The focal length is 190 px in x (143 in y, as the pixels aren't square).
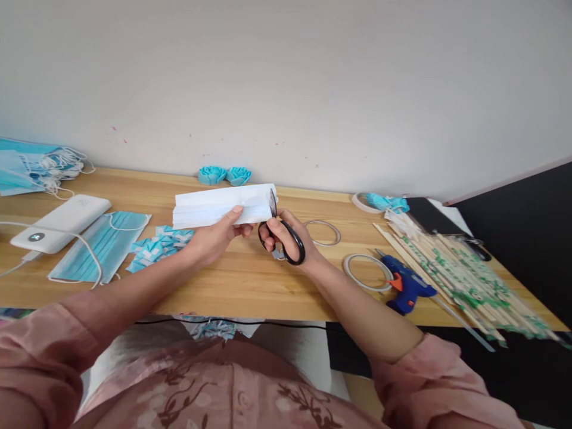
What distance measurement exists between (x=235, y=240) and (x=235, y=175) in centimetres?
21.4

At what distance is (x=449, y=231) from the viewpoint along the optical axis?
0.61m

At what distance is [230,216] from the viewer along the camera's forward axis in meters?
0.26

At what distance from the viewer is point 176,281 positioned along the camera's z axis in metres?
0.23

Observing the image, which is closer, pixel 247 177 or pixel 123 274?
pixel 123 274

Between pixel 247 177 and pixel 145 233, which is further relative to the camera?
pixel 247 177

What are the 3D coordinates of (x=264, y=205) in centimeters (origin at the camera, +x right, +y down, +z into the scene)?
(-3.3, -1.9, 28.3)

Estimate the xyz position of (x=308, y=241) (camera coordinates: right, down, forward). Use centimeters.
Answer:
(3.0, 5.3, 29.2)

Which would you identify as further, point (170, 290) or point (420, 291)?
point (420, 291)

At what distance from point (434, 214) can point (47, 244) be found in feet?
2.81

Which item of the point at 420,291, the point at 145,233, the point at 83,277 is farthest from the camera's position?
the point at 420,291

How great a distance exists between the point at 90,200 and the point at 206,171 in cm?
25.1

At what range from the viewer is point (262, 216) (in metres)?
0.28

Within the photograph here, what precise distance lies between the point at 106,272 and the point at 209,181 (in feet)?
1.04

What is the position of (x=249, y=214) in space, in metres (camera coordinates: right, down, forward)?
(-0.055, 0.000, 0.277)

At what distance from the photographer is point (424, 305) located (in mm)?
415

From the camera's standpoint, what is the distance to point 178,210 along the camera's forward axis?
10.06 inches

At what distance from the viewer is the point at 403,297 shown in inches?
14.93

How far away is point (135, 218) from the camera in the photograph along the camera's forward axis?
311 millimetres

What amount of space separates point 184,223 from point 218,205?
0.06 metres

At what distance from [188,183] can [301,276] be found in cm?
37.3

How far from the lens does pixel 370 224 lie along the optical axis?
53.0cm

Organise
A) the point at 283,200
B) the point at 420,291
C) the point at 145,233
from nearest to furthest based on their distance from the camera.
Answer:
the point at 145,233 < the point at 420,291 < the point at 283,200
